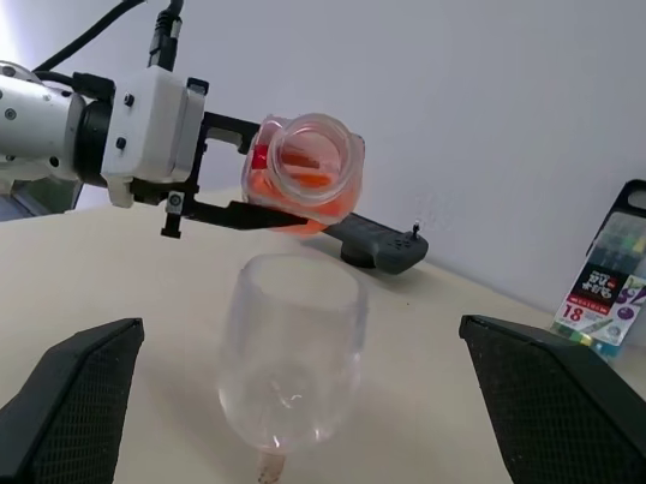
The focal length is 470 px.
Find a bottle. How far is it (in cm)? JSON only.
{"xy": [303, 168], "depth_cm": 22.6}
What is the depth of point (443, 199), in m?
0.664
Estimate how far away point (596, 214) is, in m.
0.539
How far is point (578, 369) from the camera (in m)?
0.071
